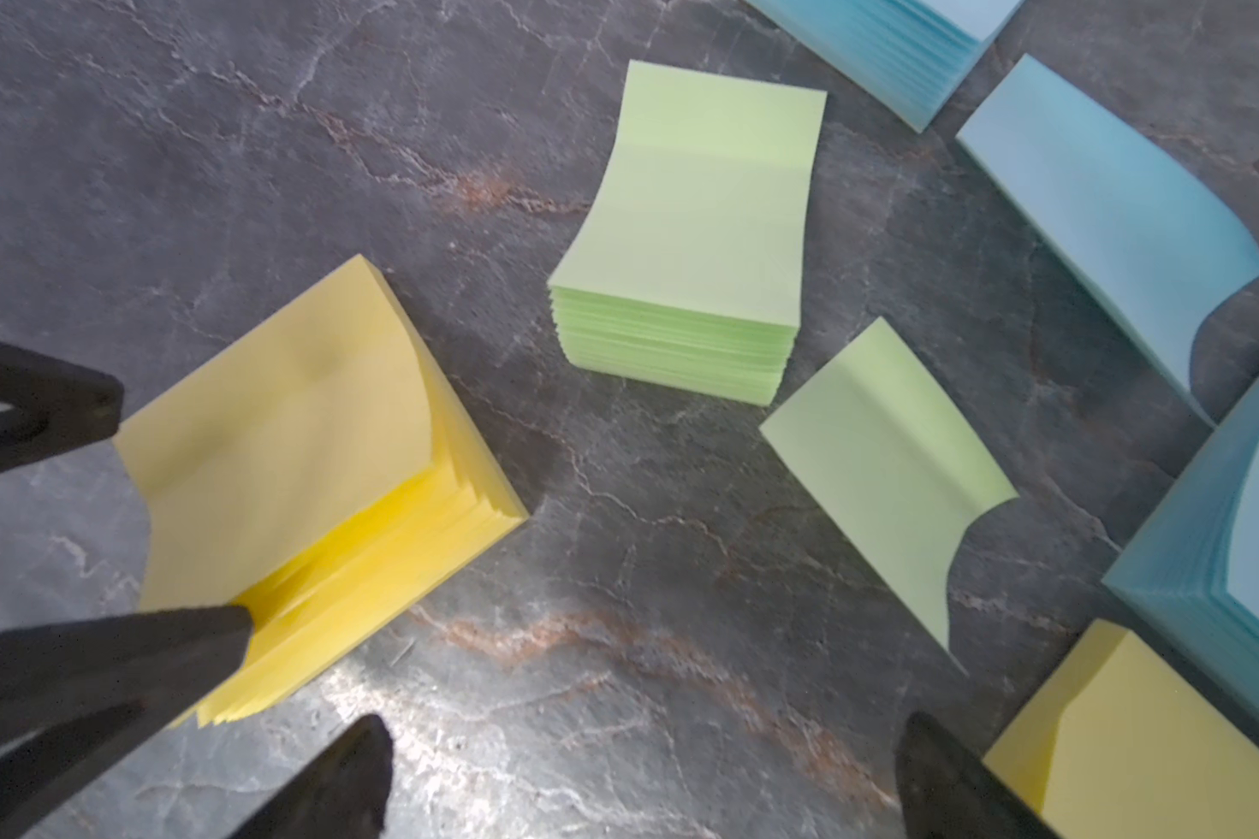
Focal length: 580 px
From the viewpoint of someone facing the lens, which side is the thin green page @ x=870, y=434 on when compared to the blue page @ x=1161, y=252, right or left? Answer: Right
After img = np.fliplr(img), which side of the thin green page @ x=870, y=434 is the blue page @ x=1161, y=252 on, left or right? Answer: Left
